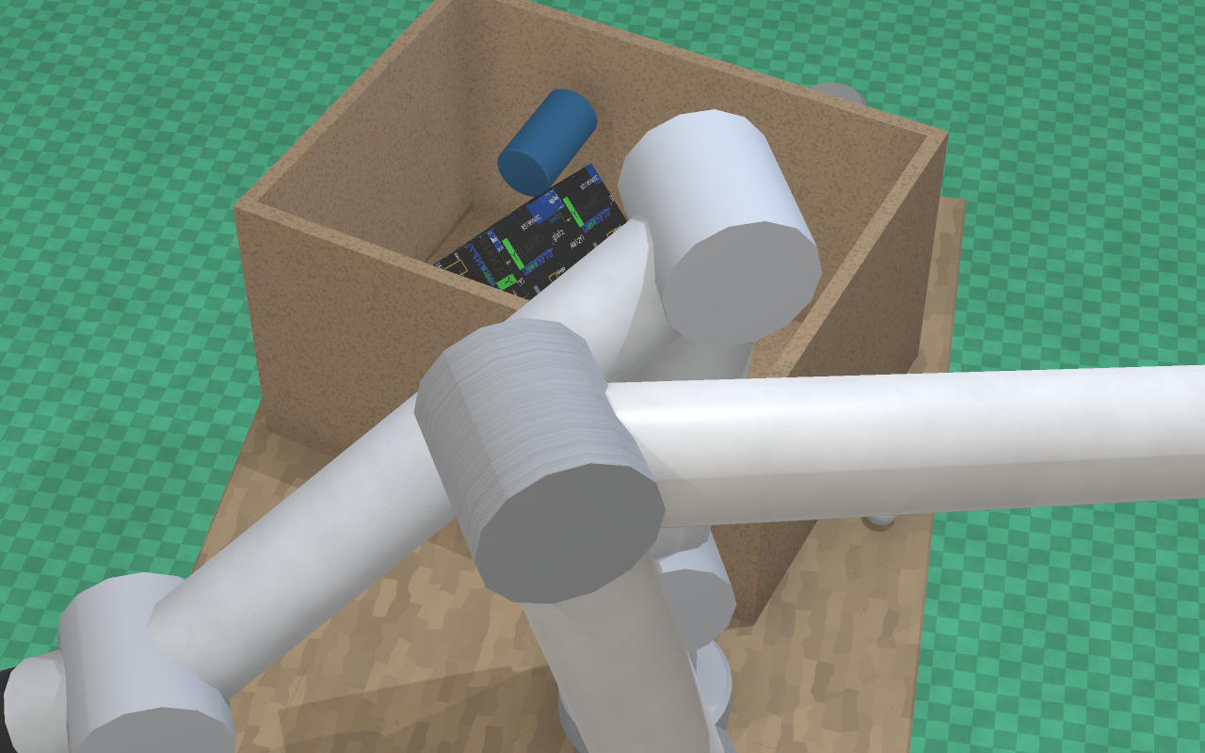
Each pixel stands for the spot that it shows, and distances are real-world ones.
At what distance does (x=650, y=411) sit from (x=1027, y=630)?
154.3 cm

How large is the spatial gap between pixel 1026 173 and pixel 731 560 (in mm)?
1620

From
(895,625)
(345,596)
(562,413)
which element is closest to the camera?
(562,413)

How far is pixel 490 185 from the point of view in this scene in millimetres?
1828

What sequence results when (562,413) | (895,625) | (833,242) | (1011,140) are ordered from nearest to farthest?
(562,413) < (895,625) < (833,242) < (1011,140)

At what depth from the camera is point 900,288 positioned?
1.609 meters

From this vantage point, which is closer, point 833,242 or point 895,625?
point 895,625

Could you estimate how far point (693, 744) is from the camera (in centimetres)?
116.4

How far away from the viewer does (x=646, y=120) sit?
1.698 meters

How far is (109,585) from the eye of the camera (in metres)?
1.231

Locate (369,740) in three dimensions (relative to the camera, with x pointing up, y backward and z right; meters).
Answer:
(-0.239, -1.482, -0.153)

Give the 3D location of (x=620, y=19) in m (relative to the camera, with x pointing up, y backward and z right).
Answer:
(0.517, -3.257, 0.027)

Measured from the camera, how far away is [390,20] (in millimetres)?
3255

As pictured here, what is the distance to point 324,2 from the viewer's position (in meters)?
3.287

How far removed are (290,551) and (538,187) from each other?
0.528 metres

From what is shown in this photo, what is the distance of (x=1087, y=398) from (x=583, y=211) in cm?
64.8

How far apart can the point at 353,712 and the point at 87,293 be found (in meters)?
1.471

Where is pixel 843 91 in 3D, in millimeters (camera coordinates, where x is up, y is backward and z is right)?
(222, -1753, 188)

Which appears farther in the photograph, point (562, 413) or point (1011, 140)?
point (1011, 140)

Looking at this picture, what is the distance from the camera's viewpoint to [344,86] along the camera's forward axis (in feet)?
10.322

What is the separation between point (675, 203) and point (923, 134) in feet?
1.491

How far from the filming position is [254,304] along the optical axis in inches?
62.44
